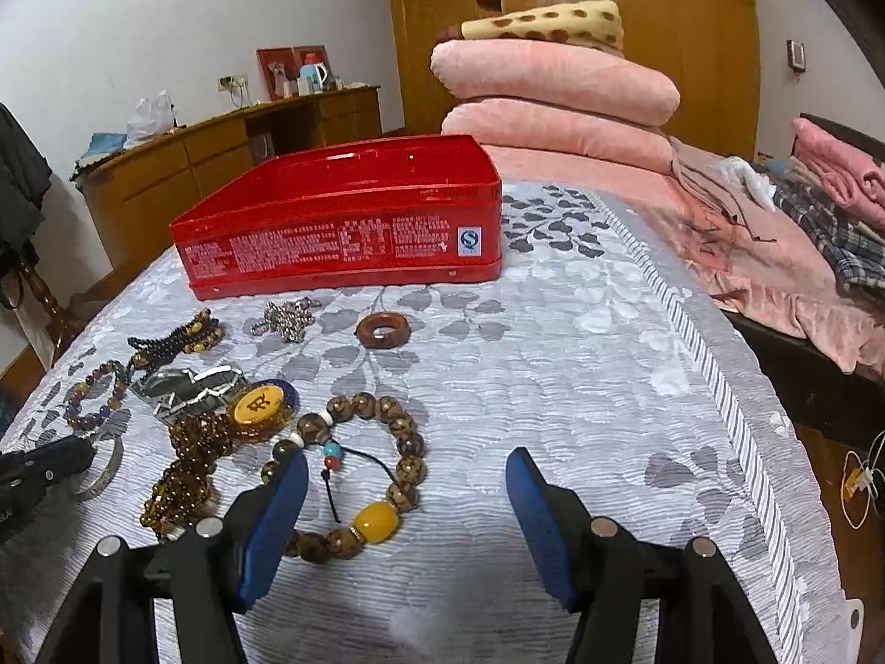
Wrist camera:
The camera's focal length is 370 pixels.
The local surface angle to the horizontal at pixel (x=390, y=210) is 88 deg.
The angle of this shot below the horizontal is 38 deg.
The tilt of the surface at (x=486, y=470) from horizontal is 0 deg.
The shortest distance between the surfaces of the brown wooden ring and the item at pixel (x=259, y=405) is 2 in.
